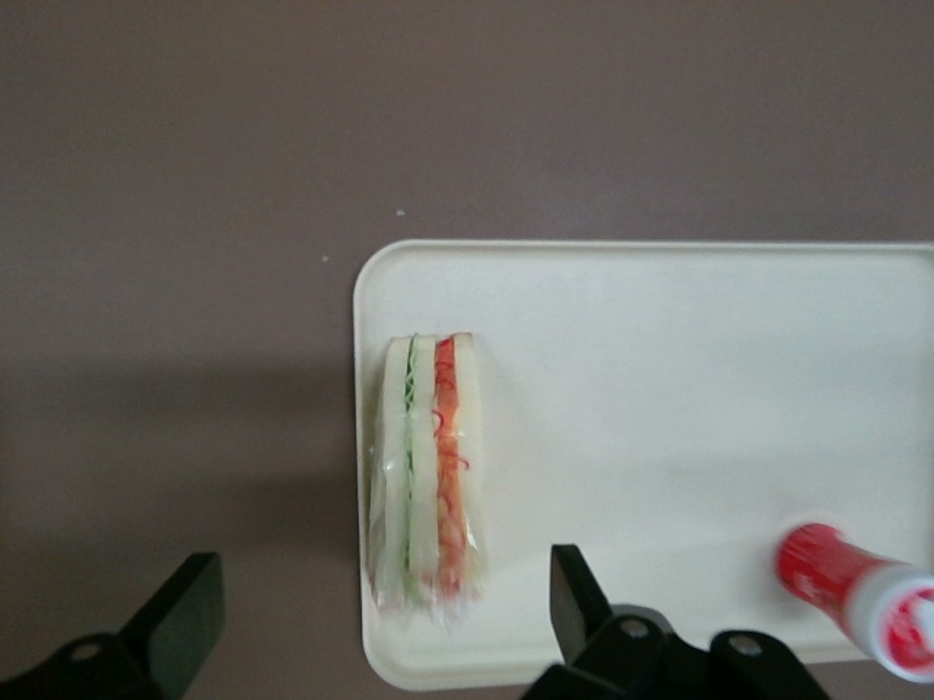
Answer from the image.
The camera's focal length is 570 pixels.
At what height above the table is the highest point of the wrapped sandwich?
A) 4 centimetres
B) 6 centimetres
B) 6 centimetres
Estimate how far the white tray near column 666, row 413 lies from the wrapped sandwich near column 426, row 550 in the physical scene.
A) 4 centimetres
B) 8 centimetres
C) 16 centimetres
C) 16 centimetres
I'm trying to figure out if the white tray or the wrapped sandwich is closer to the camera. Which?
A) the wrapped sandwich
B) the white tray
A) the wrapped sandwich
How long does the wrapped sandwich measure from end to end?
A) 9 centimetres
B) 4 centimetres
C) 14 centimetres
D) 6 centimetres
C) 14 centimetres
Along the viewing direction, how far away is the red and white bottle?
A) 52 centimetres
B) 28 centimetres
B) 28 centimetres
